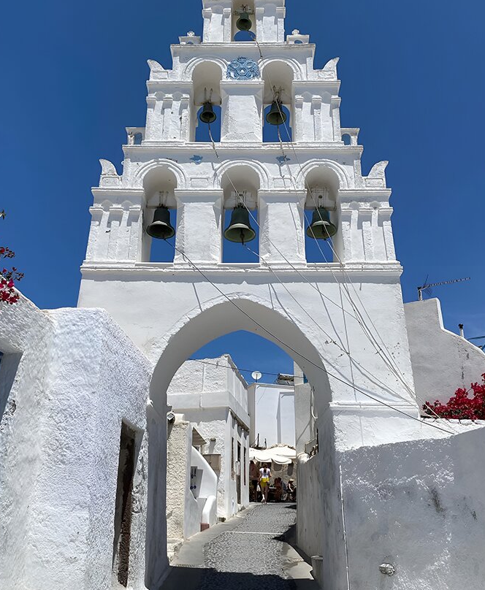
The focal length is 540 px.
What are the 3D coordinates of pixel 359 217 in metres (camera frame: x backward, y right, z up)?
(-7.88, 1.68, 1.12)

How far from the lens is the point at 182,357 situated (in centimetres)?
829

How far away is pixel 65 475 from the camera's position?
4471 millimetres

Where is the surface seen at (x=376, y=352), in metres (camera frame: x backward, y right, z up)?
(-6.91, 1.70, -0.73)

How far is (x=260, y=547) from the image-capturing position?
11.1 m

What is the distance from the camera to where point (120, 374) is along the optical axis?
5.47 metres

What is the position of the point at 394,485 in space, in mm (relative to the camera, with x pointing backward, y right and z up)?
(-5625, 1570, -1980)

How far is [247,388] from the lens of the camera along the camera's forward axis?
2712 cm

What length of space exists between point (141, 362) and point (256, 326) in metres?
2.19

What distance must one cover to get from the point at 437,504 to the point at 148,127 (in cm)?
665

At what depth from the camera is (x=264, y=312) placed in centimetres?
735

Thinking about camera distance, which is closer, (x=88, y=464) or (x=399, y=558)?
(x=88, y=464)

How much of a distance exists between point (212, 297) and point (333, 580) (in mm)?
3734

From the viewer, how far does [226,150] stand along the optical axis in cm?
828

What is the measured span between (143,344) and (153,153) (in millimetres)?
3097

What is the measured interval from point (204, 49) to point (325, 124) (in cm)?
250

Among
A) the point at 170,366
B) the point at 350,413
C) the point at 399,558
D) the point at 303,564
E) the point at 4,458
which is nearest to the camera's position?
the point at 4,458

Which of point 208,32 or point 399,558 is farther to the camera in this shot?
point 208,32

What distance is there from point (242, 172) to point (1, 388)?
204 inches

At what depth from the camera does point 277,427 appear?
2755cm

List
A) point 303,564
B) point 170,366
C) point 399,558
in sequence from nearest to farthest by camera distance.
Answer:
point 399,558 → point 170,366 → point 303,564

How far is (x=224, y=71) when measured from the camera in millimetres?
9085

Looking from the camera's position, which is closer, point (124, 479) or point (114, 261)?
point (124, 479)
